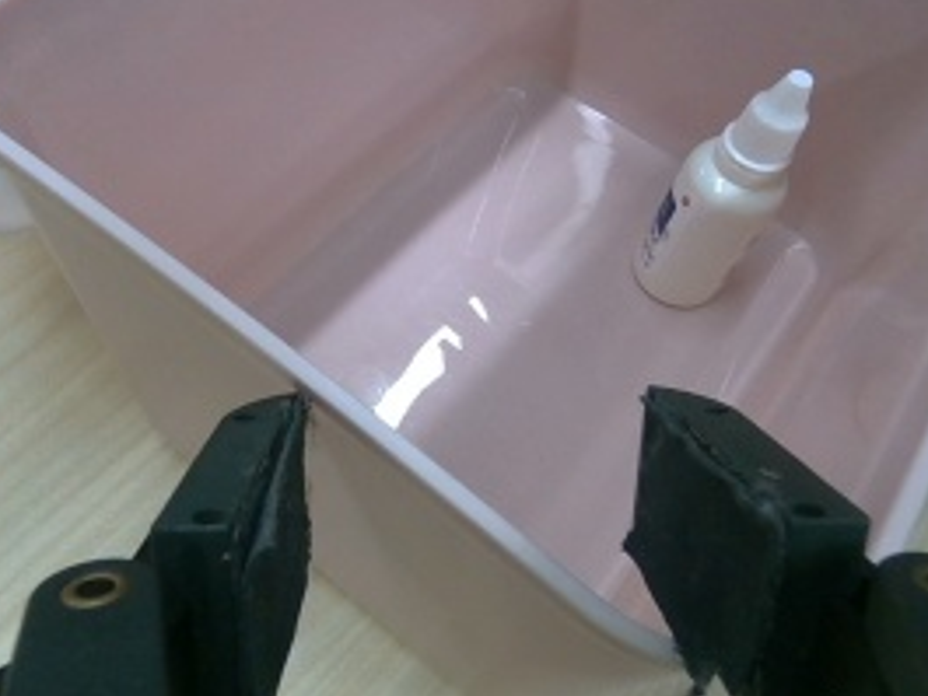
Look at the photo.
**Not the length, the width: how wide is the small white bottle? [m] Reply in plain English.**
For the small white bottle, the width is 0.028 meters.

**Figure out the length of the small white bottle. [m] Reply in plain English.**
Measured end to end, the small white bottle is approximately 0.080 meters.

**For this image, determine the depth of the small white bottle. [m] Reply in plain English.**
The depth of the small white bottle is 0.218 meters.

